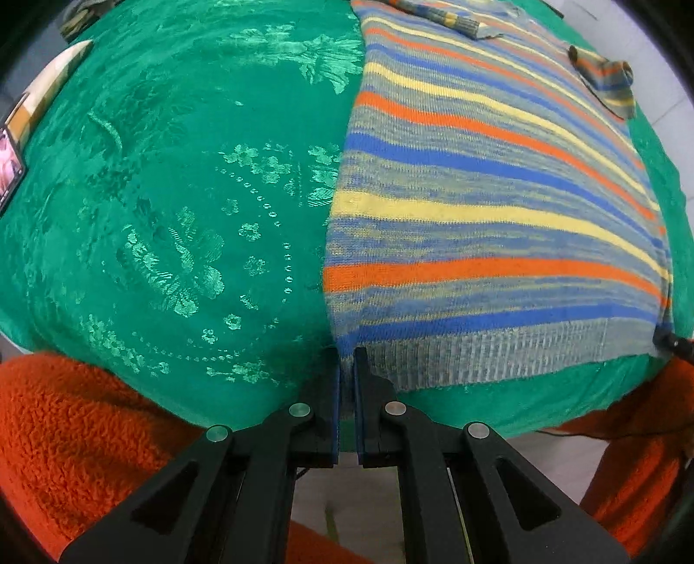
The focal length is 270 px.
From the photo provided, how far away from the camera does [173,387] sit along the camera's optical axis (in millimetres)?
107

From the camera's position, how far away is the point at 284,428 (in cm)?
6.9

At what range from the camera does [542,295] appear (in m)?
0.105

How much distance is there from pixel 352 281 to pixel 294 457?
70 millimetres

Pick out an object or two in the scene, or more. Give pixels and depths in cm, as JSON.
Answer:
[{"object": "striped sweater", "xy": [490, 208], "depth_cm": 10.8}, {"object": "green-covered tabletop", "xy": [174, 195], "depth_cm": 11.1}]

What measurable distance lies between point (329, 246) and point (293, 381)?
5.9 cm

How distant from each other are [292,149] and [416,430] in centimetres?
12.7

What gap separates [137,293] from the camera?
104mm

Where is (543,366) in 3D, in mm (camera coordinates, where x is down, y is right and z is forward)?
(42, 108, 108)

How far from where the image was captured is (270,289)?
0.108 meters

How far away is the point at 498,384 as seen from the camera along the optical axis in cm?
11.1

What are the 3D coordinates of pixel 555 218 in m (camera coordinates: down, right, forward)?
(-0.037, 0.116, 0.107)

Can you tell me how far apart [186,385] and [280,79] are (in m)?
0.178

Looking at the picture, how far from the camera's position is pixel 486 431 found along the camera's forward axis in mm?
63

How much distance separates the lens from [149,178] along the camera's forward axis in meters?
0.111
